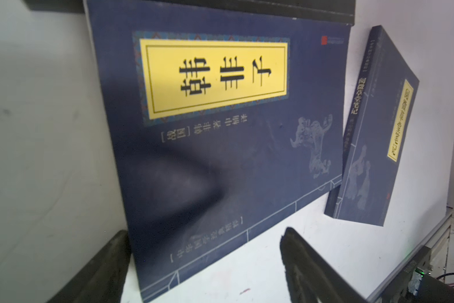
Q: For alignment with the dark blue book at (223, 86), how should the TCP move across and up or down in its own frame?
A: Right 0.008 m / up 0.061 m.
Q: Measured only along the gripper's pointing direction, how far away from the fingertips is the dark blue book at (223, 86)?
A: 0.037 m.
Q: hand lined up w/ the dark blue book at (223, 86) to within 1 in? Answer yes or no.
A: No.
